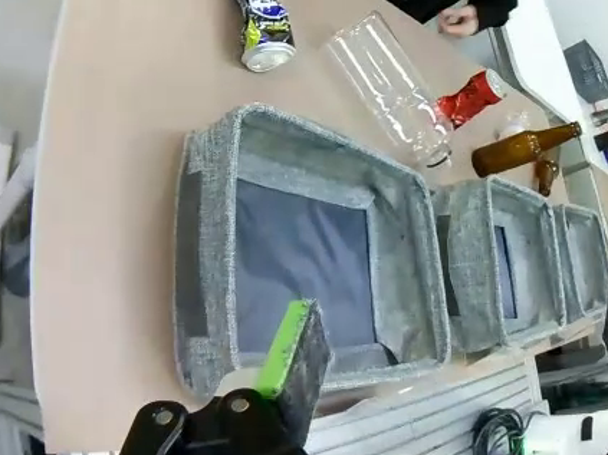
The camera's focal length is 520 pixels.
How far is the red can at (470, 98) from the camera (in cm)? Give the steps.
Real size ≈ 10.1 cm
Opposite edges: (446, 115), (499, 79)
Size in the image = √((499 - 446)² + (115 - 79)²) = 64 px
Depth = focal length · real size / size in the image = 520 · 10.1 / 64 = 82.1 cm
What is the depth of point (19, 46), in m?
1.116
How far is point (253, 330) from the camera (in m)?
0.425
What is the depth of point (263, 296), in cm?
44.8
